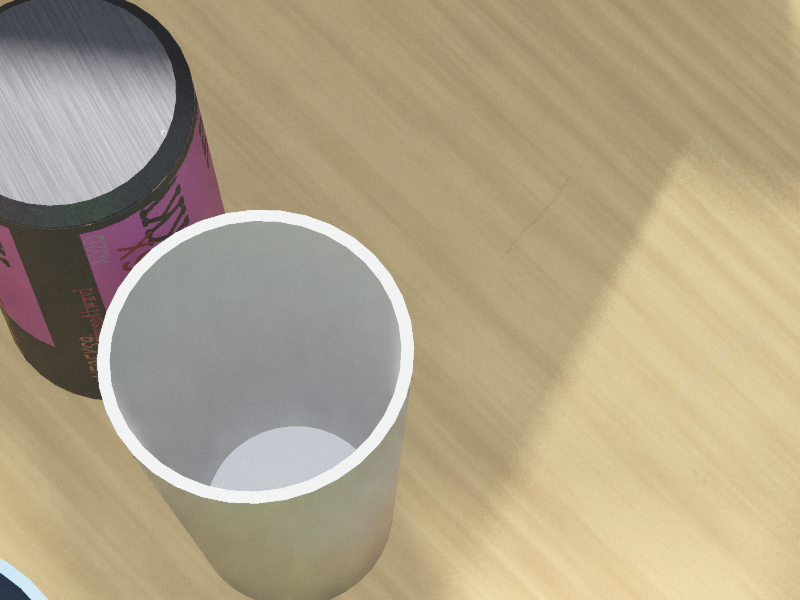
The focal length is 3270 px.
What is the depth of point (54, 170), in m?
0.798
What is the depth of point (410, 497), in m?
0.889
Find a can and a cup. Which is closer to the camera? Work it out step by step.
Can: pixel (89, 170), depth ≈ 79.7 cm
Cup: pixel (265, 396), depth ≈ 87.8 cm
Comparison: 79.7 < 87.8
Closer: can
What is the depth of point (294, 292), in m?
0.829
